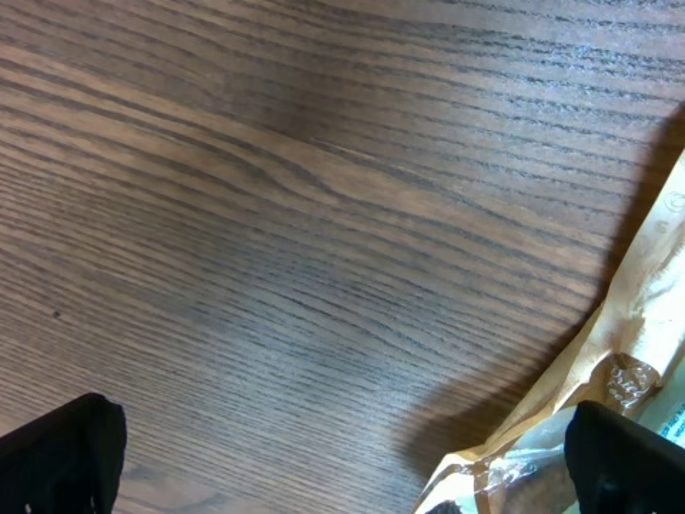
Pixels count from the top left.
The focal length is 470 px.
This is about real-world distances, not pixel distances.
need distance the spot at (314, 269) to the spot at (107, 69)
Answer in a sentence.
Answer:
They're about 3.7 inches apart.
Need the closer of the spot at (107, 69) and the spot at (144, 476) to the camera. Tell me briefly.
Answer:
The spot at (107, 69), by the look of it.
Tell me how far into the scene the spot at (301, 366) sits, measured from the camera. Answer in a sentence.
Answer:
That's 7.1 inches.
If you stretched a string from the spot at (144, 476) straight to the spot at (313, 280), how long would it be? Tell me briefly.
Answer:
~5.2 inches
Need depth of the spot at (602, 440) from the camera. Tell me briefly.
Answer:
Depth: 3.3 inches.
